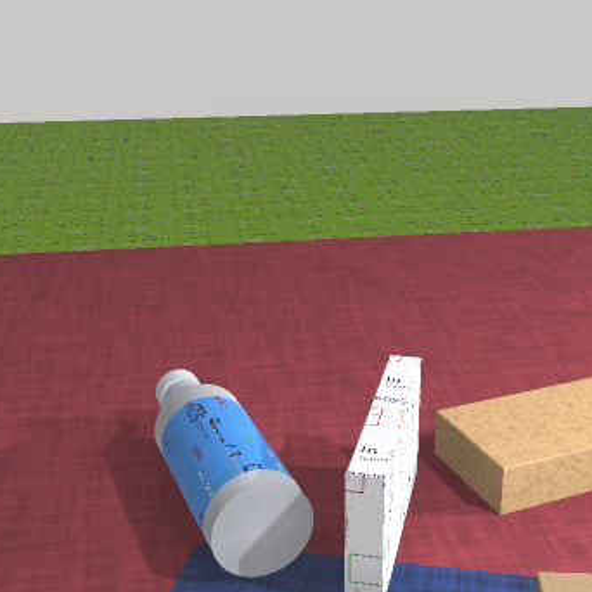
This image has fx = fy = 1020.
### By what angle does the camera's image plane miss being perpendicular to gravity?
69 degrees

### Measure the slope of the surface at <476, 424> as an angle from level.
0 degrees

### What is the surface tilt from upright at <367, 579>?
0 degrees

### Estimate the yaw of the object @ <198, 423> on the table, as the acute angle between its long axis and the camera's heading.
20 degrees

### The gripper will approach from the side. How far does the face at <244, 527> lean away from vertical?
0 degrees

